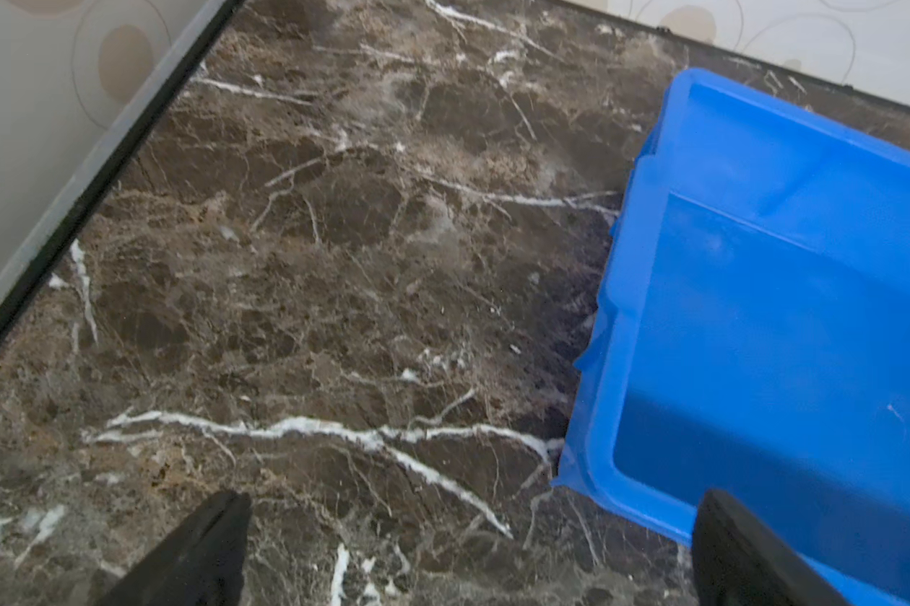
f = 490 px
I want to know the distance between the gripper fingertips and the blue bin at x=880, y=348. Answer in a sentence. The gap between the jaw tips and the blue bin is about 37.4 cm.
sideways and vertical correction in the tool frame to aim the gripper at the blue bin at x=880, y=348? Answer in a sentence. The gripper should go 28.8 cm to the right and 12.2 cm down.
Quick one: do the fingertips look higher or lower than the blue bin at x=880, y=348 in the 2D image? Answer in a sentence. The fingertips are lower in the 2D image.
